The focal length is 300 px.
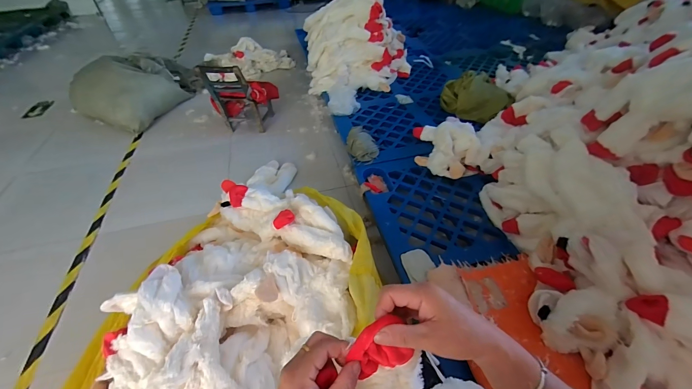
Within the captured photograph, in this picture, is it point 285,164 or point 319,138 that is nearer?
point 285,164

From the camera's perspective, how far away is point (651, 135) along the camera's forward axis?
0.915 meters

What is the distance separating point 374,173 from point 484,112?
809mm

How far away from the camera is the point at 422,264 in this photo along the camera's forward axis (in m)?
1.020

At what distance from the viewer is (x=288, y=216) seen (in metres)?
1.031

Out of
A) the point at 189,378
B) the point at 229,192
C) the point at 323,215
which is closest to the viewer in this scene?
the point at 189,378

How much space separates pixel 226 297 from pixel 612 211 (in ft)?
3.724

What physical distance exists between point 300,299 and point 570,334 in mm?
731

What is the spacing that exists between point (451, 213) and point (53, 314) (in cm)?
154.8

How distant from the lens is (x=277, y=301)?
0.943 metres

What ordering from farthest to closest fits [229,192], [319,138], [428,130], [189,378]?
[319,138] → [428,130] → [229,192] → [189,378]

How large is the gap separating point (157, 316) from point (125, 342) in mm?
107

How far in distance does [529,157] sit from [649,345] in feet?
2.047

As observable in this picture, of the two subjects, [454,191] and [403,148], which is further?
[403,148]

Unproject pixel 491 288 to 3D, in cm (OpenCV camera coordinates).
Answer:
(46.2, 29.7, 95.5)

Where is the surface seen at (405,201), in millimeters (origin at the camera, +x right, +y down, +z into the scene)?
(253, 32, 1288)

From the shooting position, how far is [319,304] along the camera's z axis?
0.914 metres

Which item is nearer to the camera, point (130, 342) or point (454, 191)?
point (130, 342)

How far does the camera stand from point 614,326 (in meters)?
0.770

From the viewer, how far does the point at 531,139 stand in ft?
3.735

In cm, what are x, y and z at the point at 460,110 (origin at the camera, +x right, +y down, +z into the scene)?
(65.6, -47.9, 172.4)

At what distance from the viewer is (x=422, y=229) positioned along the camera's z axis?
3.835ft

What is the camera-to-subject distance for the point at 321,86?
6.877 ft
